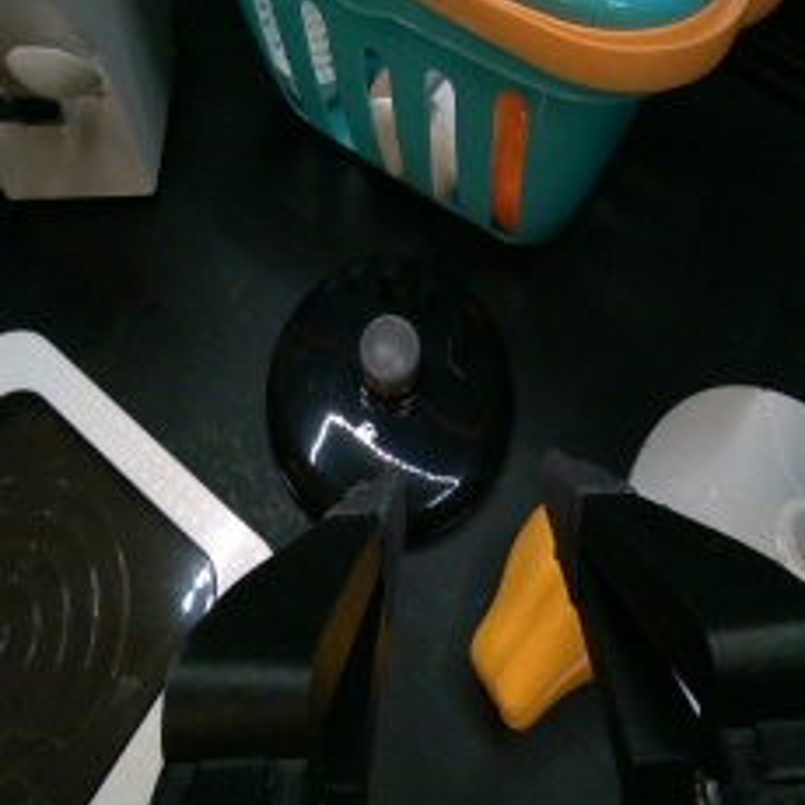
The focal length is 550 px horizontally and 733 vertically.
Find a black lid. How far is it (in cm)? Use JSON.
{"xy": [393, 393], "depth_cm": 24.2}
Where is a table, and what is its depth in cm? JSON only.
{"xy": [141, 271], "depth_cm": 28.8}
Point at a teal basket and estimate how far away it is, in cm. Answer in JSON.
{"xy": [421, 96], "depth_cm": 24.1}
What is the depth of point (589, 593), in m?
0.121
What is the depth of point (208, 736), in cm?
7.0
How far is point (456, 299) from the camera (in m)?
0.273
